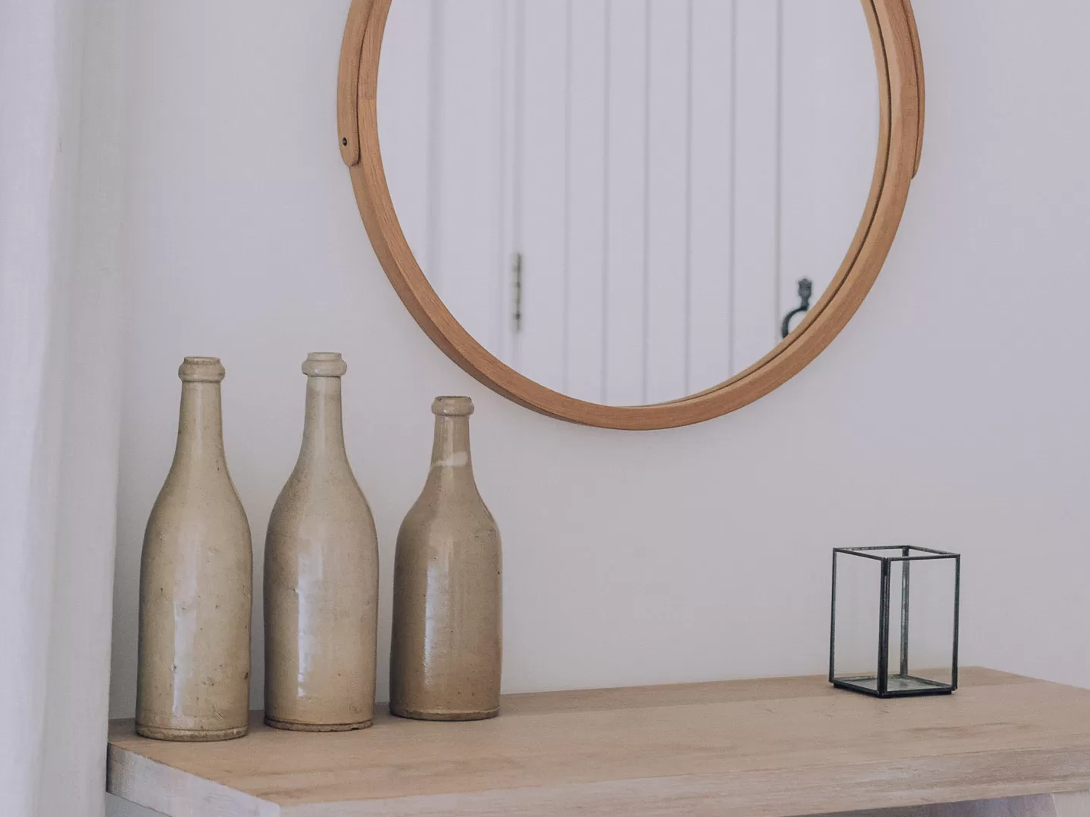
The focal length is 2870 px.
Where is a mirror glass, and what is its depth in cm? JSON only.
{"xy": [625, 102], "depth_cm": 222.7}
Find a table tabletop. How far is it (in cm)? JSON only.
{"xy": [663, 763], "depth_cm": 188.7}
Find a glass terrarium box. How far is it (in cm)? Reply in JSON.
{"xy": [894, 621], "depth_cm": 230.7}
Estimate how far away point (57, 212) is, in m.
1.899
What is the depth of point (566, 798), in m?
1.817
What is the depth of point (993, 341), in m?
2.396
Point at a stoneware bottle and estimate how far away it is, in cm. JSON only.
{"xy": [197, 581], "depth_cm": 193.2}
